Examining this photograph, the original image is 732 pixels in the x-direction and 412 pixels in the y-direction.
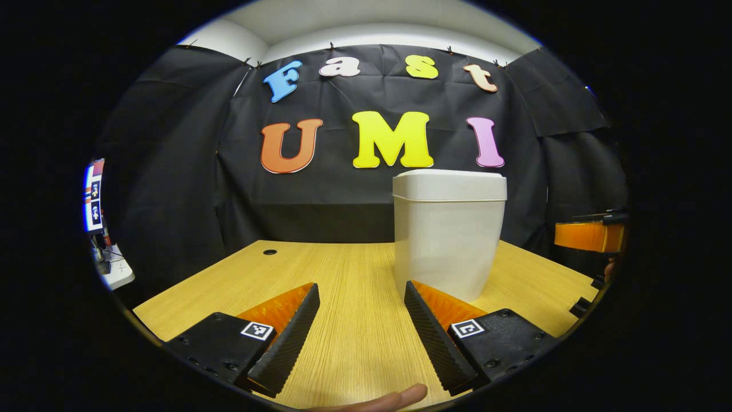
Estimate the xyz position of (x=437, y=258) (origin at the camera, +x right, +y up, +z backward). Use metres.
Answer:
(0.110, -0.080, -0.246)

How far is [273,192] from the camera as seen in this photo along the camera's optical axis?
0.686 meters

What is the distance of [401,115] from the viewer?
0.679 m

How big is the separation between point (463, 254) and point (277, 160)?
0.750 m

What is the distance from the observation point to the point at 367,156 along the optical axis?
68.9cm

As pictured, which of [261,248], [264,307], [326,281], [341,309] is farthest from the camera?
[261,248]

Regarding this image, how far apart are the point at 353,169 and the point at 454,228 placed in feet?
1.749

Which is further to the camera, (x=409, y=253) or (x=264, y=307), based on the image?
(x=409, y=253)

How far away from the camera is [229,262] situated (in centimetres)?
43.3

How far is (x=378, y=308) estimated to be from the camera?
28.6cm

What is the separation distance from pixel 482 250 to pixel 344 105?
2.603ft

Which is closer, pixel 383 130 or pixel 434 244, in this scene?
pixel 434 244

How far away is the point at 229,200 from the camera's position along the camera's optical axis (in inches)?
26.94

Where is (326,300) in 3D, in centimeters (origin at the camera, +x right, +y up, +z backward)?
(-7.1, -19.6, -31.1)

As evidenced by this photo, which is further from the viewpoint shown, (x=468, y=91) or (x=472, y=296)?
(x=468, y=91)

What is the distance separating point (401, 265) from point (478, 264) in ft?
0.456

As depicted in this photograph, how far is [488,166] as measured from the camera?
65.3 cm

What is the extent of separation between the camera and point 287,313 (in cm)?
9.3

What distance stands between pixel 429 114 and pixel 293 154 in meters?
0.630

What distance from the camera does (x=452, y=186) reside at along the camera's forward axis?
21.7 cm

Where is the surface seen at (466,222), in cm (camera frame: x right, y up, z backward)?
(14.7, -1.7, -23.0)

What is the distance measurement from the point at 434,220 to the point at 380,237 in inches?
19.16

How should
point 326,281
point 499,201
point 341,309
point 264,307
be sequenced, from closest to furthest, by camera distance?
point 264,307 → point 499,201 → point 341,309 → point 326,281
